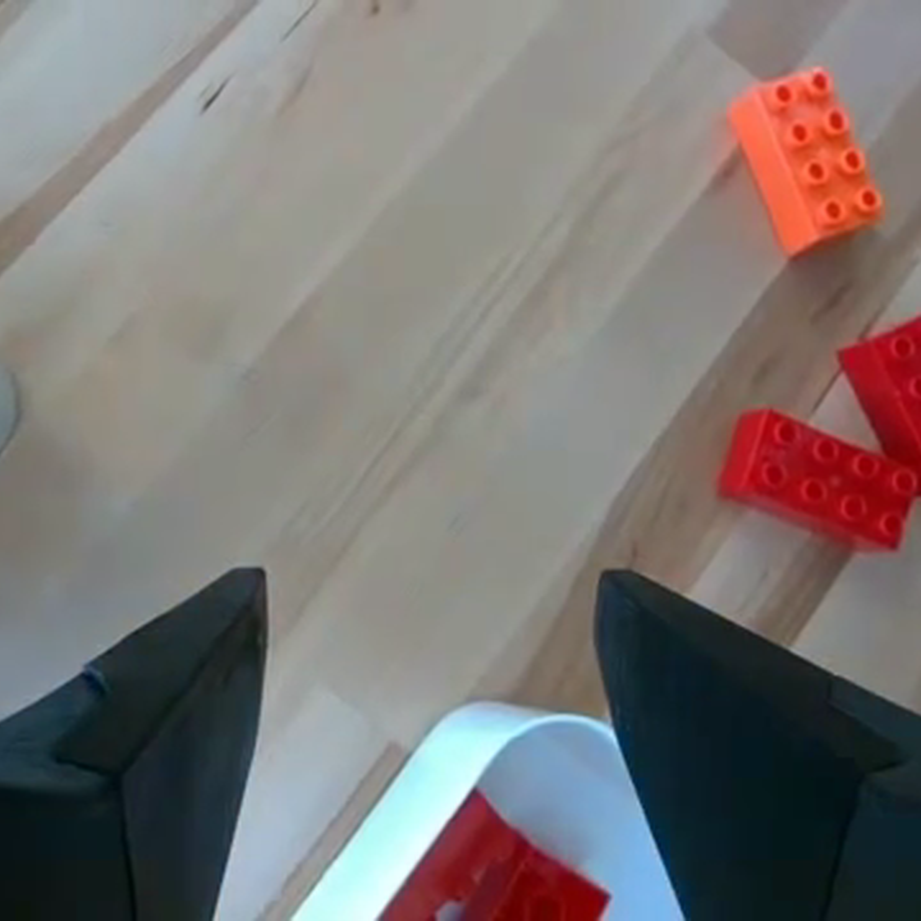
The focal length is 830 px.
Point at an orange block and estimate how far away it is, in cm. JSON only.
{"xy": [791, 124], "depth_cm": 31.2}
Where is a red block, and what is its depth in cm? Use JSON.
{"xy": [906, 369], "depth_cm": 30.9}
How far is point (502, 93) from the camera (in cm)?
32.4
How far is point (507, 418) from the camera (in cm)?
31.0
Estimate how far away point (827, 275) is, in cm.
33.2
